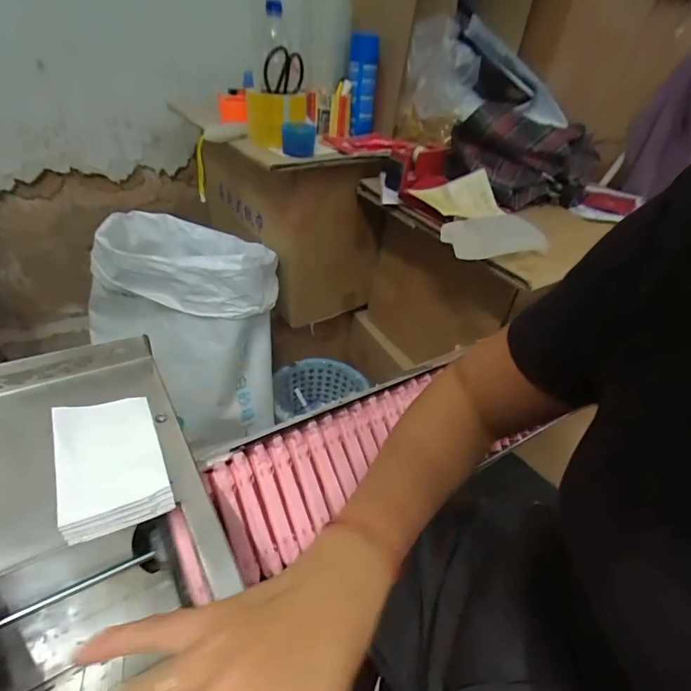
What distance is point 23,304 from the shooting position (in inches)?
56.46

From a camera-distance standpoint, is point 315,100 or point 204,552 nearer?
point 204,552

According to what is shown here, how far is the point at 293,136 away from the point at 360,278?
0.387 m

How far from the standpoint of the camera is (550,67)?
1064 millimetres

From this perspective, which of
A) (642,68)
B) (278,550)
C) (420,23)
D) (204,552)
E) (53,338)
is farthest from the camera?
(53,338)

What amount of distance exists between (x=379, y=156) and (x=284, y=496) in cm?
70.8

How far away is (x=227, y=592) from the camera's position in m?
0.259

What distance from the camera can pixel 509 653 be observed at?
0.308 meters

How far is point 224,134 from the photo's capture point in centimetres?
81.9

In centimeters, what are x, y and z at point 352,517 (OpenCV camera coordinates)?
(0.4, 10.8, 26.0)

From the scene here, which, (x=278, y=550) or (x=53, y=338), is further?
(x=53, y=338)

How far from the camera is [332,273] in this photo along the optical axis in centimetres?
103.1

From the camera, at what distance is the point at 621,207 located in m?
0.912

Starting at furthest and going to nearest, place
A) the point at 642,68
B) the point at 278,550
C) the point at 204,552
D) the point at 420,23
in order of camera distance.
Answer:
1. the point at 642,68
2. the point at 420,23
3. the point at 278,550
4. the point at 204,552

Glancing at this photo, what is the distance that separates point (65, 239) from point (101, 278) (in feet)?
2.425

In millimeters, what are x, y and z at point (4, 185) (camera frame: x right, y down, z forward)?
(-959, -449, 1162)

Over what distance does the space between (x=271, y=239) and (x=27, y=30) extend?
734 mm

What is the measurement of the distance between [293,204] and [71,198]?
0.877 meters

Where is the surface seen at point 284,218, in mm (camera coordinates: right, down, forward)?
(-127, -265, 865)

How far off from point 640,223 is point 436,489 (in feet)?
0.741

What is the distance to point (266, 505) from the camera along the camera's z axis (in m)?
0.379

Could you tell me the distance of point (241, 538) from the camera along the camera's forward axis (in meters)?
0.362

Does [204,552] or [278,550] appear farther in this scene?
[278,550]
